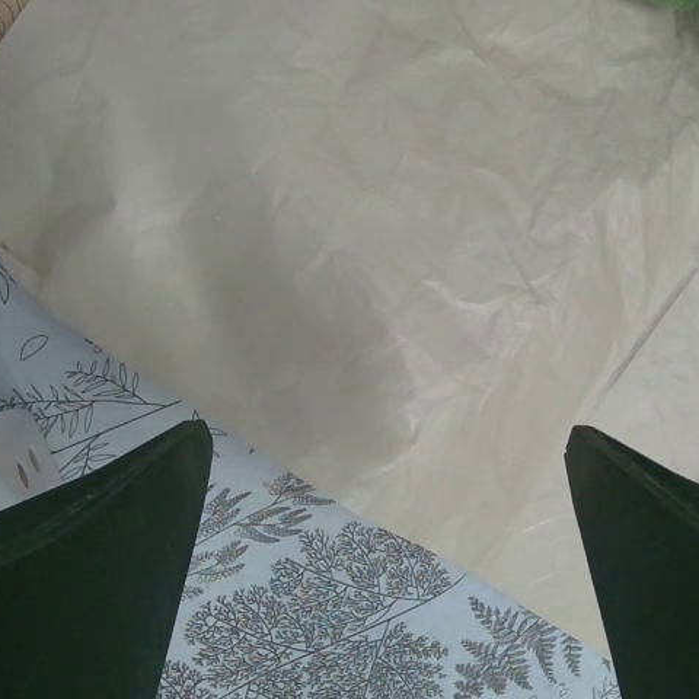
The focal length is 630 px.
TCP advance needed to reach the paper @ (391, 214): 3.9 inches
